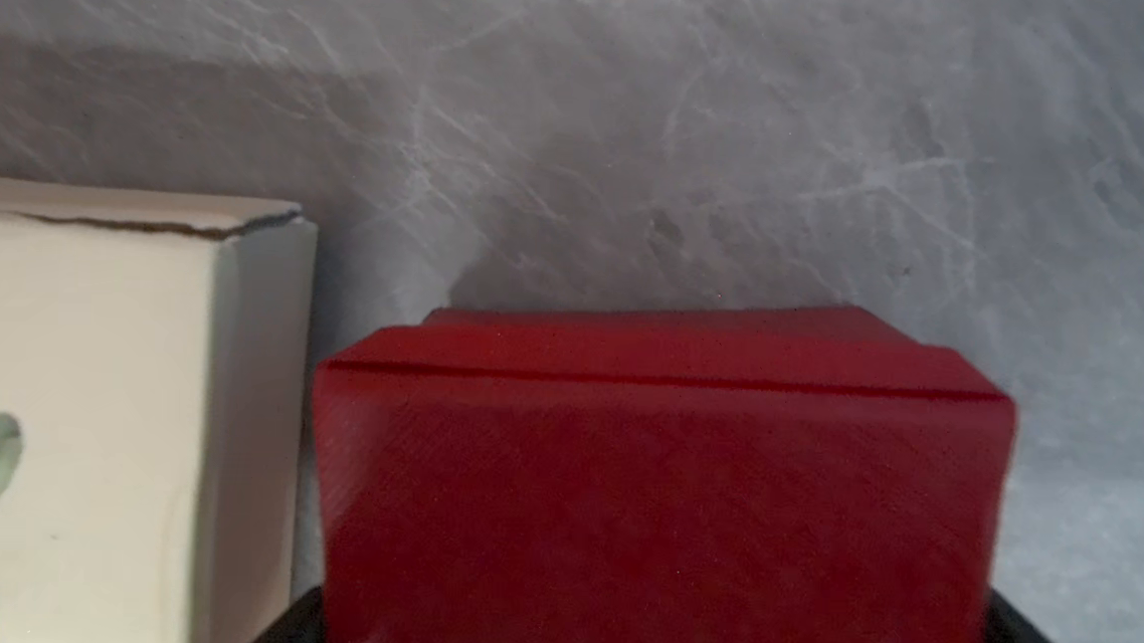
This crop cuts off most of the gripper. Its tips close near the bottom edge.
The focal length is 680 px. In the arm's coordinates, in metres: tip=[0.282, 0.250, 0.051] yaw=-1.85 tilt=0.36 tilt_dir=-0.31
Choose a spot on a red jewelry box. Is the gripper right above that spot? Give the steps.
Red jewelry box: pixel (659, 525)
Where the gripper would land: (653, 623)
Gap right in the picture ≈ 0.001 m
Gap up in the picture ≈ 0.019 m
Picture right, in the arm's axes = (cos(yaw), sin(yaw)) = (cos(-1.85), sin(-1.85)) = (-0.276, -0.961)
Picture up, in the arm's axes = (-sin(yaw), cos(yaw)) = (0.961, -0.276)
Move = gap right · picture right + gap up · picture up = 0.001 · (-0.276, -0.961) + 0.019 · (0.961, -0.276) = (0.018, -0.006) m
Goal = tip + move = (0.282, 0.250) + (0.018, -0.006) = (0.300, 0.244) m
Distance to move = √(0.018² + (-0.006)²) = 0.019 m
Lined up (within 0.02 m)? 0.019 < 0.02, so yes
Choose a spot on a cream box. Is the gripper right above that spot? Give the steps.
Cream box: pixel (2, 367)
Where the gripper would land: (653, 623)
Gap right in the picture ≈ -0.088 m
Gap up in the picture ≈ 0.034 m
Picture right, in the arm's axes = (cos(yaw), sin(yaw)) = (cos(-1.85), sin(-1.85)) = (-0.276, -0.961)
Picture up, in the arm's axes = (-sin(yaw), cos(yaw)) = (0.961, -0.276)
Move = gap right · picture right + gap up · picture up = -0.088 · (-0.276, -0.961) + 0.034 · (0.961, -0.276) = (0.057, 0.075) m
Goal = tip + move = (0.282, 0.250) + (0.057, 0.075) = (0.339, 0.325) m
Distance to move = √(0.057² + 0.075²) = 0.094 m
Lined up (within 0.02 m)? 0.094 ≥ 0.02, so no
